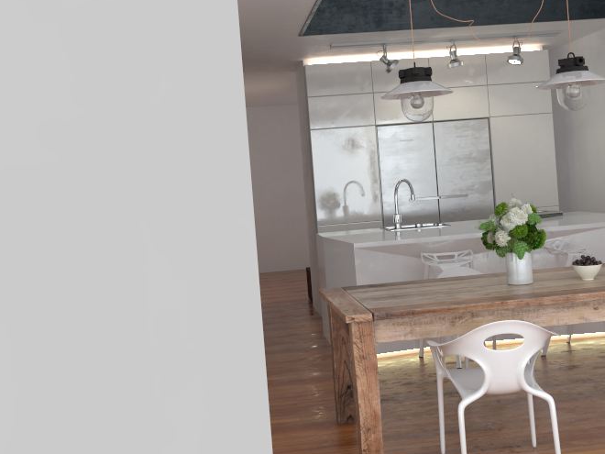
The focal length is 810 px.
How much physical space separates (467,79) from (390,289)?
403cm

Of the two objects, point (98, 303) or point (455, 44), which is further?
point (455, 44)

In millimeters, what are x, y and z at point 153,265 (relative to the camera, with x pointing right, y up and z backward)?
(-314, -81, -1719)

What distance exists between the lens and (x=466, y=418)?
4.44 metres

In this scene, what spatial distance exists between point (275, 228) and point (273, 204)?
1.23 feet

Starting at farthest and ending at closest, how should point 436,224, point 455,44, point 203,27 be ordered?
point 455,44 → point 436,224 → point 203,27

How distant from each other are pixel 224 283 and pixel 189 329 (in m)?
0.12

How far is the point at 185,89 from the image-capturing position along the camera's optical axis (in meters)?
1.71

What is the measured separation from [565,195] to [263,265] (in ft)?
17.1

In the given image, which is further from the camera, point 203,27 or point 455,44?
point 455,44

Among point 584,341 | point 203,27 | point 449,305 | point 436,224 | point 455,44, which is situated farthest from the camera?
point 455,44

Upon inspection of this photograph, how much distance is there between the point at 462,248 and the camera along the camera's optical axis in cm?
598

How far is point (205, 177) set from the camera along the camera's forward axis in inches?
67.7

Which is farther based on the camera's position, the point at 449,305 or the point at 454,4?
the point at 454,4

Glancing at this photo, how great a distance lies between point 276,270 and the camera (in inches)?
487

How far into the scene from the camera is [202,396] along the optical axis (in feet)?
5.72

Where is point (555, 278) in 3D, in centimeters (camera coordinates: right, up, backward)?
(134, -27, -431)

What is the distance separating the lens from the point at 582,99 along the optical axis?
163 inches

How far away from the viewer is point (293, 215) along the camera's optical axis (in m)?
12.3

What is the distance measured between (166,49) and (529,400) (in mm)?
2835

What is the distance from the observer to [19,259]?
1691 mm

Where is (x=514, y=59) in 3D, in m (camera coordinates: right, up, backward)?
(1.87, 1.48, -7.10)

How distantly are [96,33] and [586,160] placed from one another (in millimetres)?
6959
